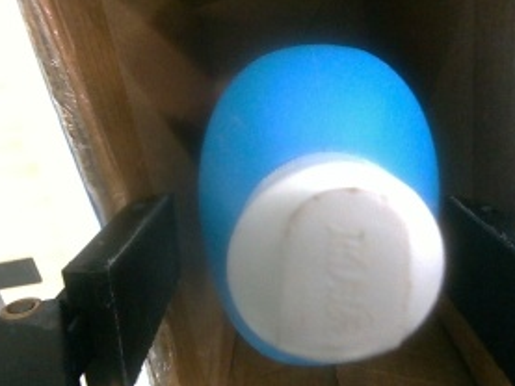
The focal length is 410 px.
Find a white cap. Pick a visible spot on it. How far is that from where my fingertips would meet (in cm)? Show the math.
Where the fingertips would meet: pixel (302, 234), depth ~ 11.4 cm
White cap: pixel (335, 258), depth ~ 5.1 cm
Forward = object depth - fingertip depth = 5.1 - 11.4 = -6.3 cm
Right of the fingertips ~ -0.1 cm
Down from the fingertips ~ -0.1 cm
Distance = sqrt(forward**2 + right**2 + down**2) = sqrt((-6.3)**2 + (-0.1)**2 + (-0.1)**2) = 6.3 cm
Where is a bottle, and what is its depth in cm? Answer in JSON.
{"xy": [326, 312], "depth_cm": 5.4}
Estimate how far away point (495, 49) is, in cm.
9.2
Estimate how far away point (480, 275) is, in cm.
8.1
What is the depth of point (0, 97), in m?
0.26
